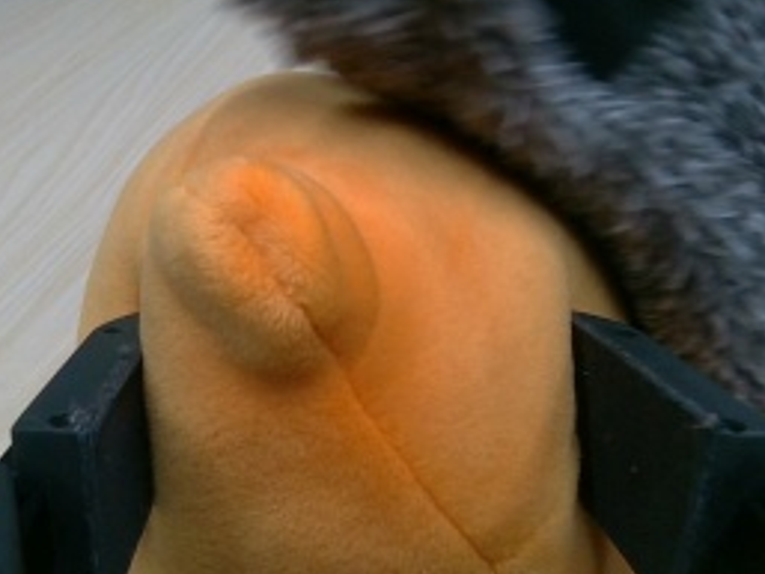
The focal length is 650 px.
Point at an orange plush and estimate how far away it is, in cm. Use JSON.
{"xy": [352, 281], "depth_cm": 7.2}
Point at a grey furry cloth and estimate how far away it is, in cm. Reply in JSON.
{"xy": [739, 263], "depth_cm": 10.2}
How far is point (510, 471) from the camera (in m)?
0.076
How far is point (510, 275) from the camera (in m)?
0.079
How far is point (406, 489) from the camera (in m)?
0.074
